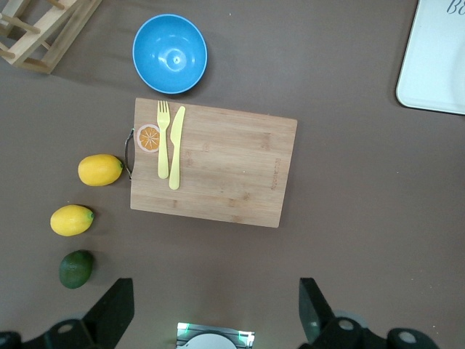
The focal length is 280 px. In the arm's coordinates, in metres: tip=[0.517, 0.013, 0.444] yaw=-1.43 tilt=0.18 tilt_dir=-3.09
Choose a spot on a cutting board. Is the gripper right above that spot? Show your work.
Cutting board: at (236, 153)
Going straight down, the gripper lands at: (233, 151)
Offset right in the picture ≈ 0.008 m
Offset up in the picture ≈ -0.003 m
Picture right, in the arm's axes = (cos(yaw), sin(yaw)) = (cos(-1.43), sin(-1.43)) = (0.140, -0.990)
Picture up, in the arm's axes = (-sin(yaw), cos(yaw)) = (0.990, 0.140)
Move = offset right × picture right + offset up × picture up = 0.008 × (0.140, -0.990) + (-0.003) × (0.990, 0.140) = (-0.002, -0.008) m
New position = tip + move = (0.517, 0.013) + (-0.002, -0.008) = (0.515, 0.005) m
Distance to move = √((-0.002)² + (-0.008)²) = 0.008 m
Lined up (within 0.02 m)? 0.008 < 0.02, so yes
